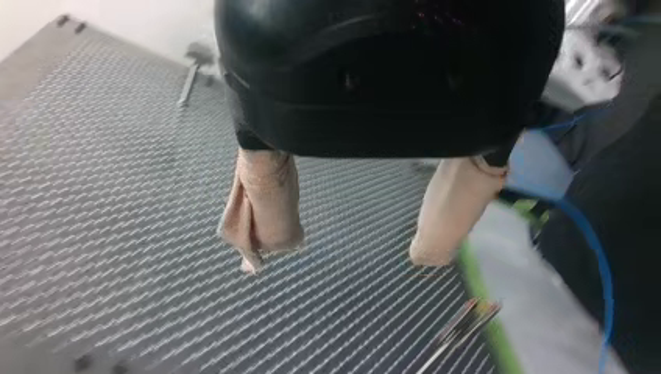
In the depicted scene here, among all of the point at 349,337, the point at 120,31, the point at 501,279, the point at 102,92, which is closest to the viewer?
the point at 349,337

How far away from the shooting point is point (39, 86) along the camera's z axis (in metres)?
0.672

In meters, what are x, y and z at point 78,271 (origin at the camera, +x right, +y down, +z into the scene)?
(-0.258, 0.071, 0.478)

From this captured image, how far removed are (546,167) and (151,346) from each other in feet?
3.962

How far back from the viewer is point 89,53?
0.803 m

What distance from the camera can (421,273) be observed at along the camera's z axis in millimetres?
772

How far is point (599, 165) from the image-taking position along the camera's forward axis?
104.1 centimetres

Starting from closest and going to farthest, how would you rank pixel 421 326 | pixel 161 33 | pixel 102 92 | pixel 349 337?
pixel 349 337
pixel 421 326
pixel 102 92
pixel 161 33

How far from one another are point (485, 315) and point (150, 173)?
1.819 feet

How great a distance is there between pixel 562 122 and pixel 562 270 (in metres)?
0.616

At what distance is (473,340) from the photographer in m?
0.704

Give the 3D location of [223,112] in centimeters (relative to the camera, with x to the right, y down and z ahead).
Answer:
(-20.6, -16.3, 87.0)

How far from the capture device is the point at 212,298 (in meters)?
0.534

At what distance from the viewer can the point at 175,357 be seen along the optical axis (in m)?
0.457

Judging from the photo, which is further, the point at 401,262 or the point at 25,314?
the point at 401,262

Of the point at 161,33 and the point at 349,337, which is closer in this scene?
the point at 349,337

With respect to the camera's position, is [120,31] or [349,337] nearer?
[349,337]

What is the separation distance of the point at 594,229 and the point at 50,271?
1.017 meters

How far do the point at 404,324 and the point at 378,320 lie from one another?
1.72 inches

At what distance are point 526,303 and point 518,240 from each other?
0.240 metres

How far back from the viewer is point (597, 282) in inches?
39.51

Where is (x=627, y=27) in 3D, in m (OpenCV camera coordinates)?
(0.812, -0.487, 1.320)

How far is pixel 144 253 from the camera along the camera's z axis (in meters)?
0.537
